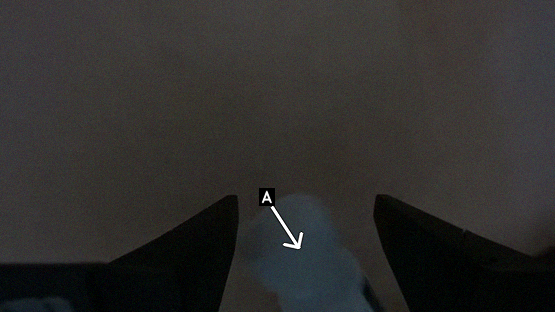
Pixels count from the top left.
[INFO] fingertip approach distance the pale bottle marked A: 1.1 cm
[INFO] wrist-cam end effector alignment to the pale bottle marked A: 0.1 cm left, 2.8 cm down
